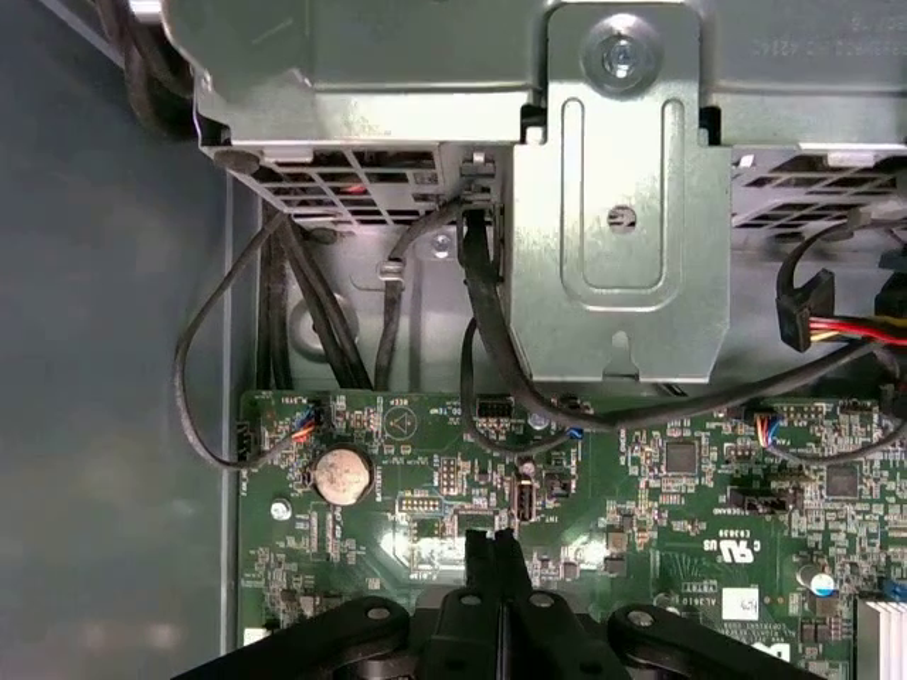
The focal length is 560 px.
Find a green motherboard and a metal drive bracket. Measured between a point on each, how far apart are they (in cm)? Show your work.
Green motherboard: pixel (675, 516), depth ≈ 20.7 cm
Metal drive bracket: pixel (618, 216), depth ≈ 12.5 cm
Offset in the image plane ≈ 10.2 cm
Depth offset = 20.7 − 12.5 = 8.2 cm
Distance = √(offset in the image plane² + depth offset²) = √(10.2² + 8.2²) = 13.1 cm
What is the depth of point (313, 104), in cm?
12.7
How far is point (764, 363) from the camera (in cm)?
21.9
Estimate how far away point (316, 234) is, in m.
0.221
